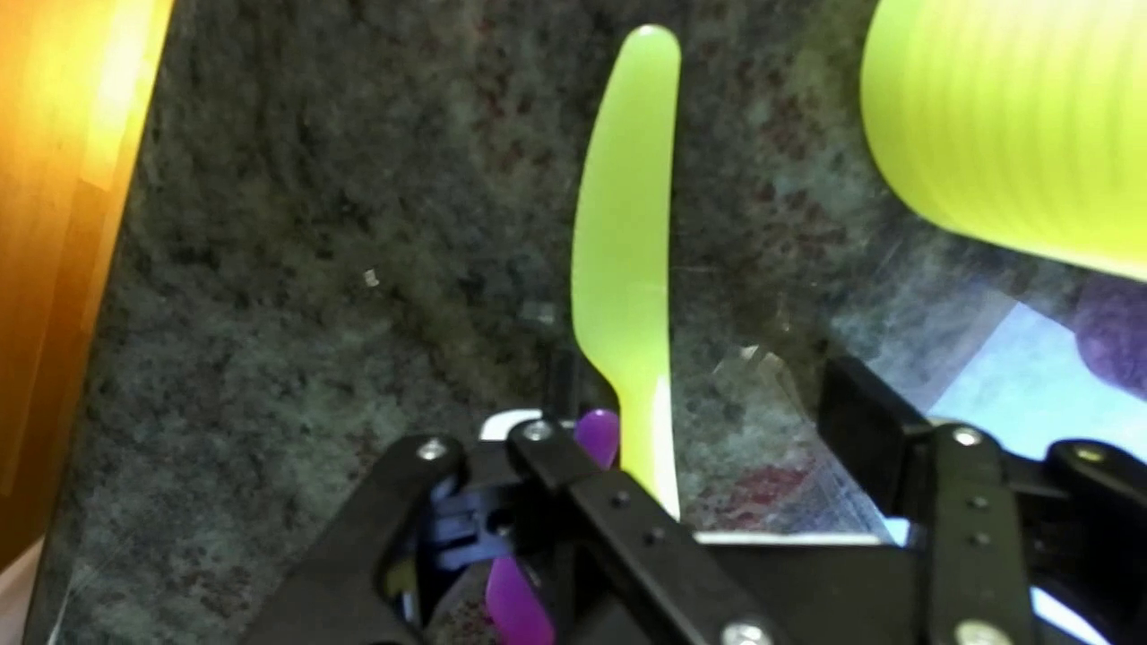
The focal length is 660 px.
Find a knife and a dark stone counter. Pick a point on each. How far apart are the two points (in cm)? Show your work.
Knife: at (626, 243), depth ≈ 15.1 cm
Dark stone counter: at (314, 295), depth ≈ 15.8 cm
Offset in the image plane ≈ 7.5 cm
Depth offset = 15.8 − 15.1 = 0.7 cm
Total distance = √(offset in the image plane² + depth offset²) = √(7.5² + 0.7²) = 7.5 cm
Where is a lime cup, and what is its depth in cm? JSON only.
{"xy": [1013, 117], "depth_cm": 9.9}
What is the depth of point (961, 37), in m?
0.11
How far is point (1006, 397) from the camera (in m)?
0.17
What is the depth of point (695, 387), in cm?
16.5
